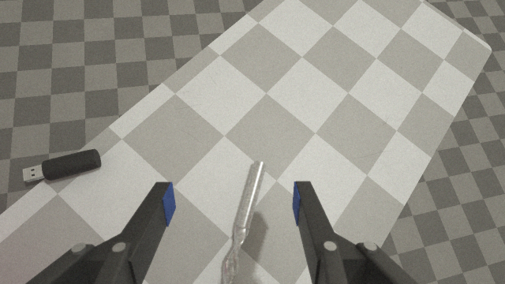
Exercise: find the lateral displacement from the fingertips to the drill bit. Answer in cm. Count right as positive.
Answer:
+0.5
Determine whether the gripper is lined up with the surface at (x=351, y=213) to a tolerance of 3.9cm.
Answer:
no
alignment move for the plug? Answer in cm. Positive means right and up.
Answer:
(-11.1, +0.4)
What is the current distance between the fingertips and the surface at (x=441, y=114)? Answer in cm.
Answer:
21.5
